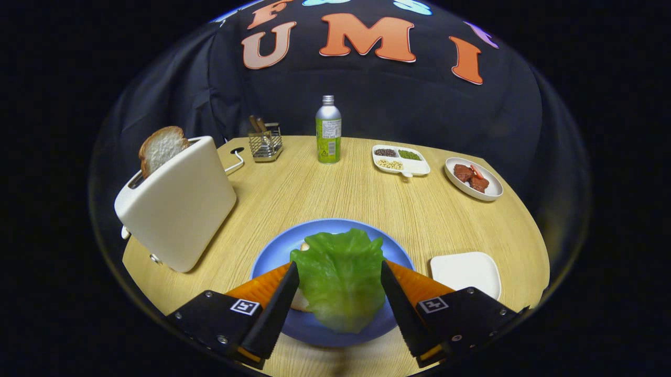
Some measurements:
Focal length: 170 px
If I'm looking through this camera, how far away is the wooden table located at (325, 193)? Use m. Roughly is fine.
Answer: 0.35 m.
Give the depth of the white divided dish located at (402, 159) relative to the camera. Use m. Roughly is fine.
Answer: 0.46 m.
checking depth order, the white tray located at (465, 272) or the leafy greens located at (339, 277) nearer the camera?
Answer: The leafy greens.
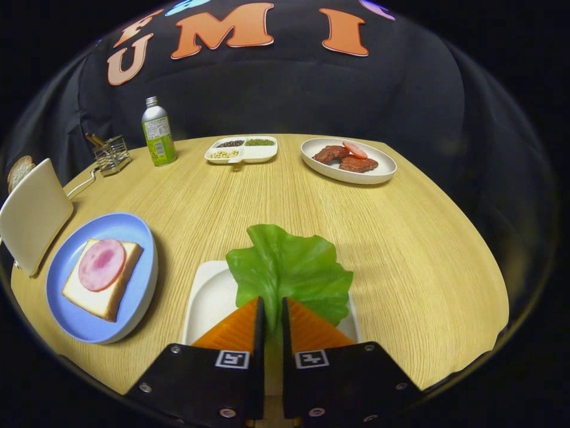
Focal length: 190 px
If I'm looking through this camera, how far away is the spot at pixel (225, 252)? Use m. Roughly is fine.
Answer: 0.20 m.
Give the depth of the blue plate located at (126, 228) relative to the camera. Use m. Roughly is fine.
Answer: 0.19 m.
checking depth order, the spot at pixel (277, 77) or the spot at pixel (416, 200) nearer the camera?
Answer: The spot at pixel (416, 200).
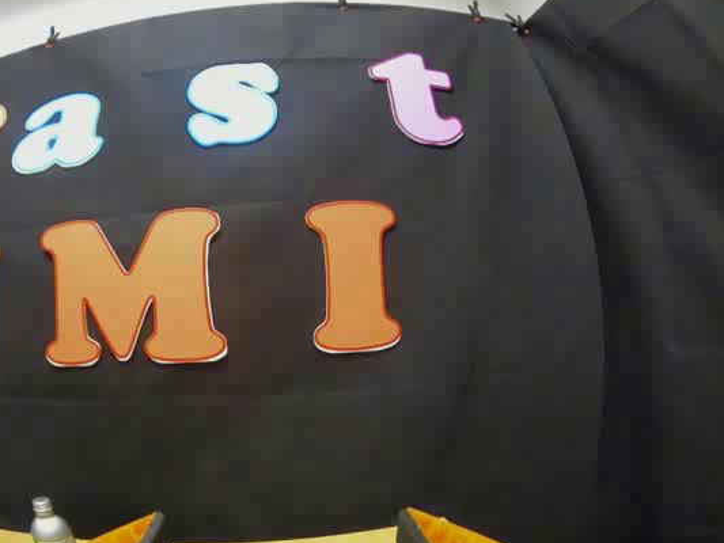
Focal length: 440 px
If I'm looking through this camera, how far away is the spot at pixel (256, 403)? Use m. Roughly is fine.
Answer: 0.75 m.
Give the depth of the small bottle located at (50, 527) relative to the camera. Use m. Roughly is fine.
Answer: 0.38 m.
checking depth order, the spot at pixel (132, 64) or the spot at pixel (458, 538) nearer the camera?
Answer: The spot at pixel (458, 538).
